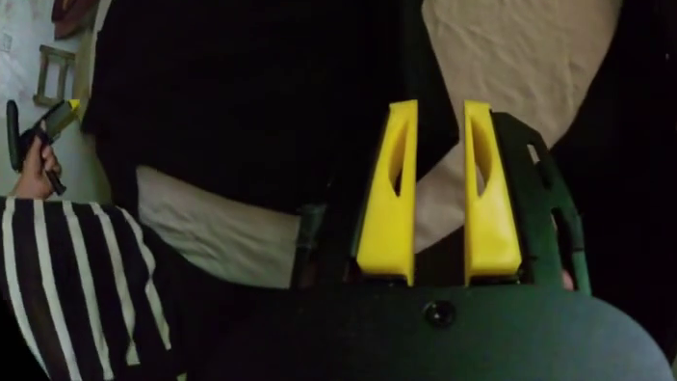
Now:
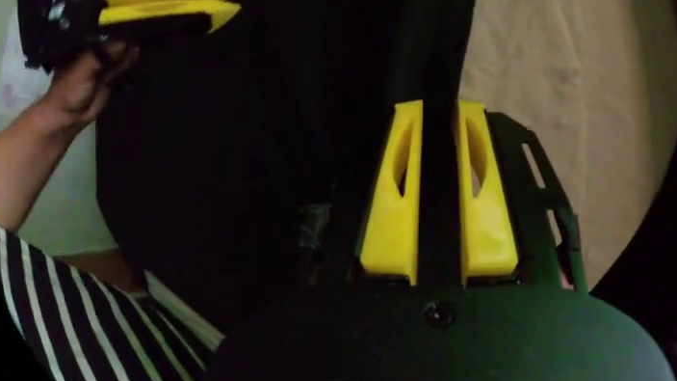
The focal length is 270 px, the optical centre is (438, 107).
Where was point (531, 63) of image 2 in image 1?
out of view
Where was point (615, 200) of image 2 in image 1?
[585, 15]
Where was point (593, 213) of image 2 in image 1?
[570, 24]
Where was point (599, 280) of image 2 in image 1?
[589, 82]
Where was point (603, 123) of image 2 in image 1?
out of view
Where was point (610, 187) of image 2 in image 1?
[578, 6]
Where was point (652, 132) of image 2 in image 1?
out of view
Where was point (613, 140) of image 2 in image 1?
out of view
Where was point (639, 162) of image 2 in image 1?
out of view
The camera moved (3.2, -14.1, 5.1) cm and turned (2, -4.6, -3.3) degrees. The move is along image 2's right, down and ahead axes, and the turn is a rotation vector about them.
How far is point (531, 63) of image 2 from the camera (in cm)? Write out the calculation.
In image 1: out of view, so can't triangulate
Depth by eye ≈ 19.2 cm
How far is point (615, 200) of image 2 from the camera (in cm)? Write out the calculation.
In image 1: (585, 15)
Lens distortion: too large to triangulate
Depth by eye ≈ 17.0 cm
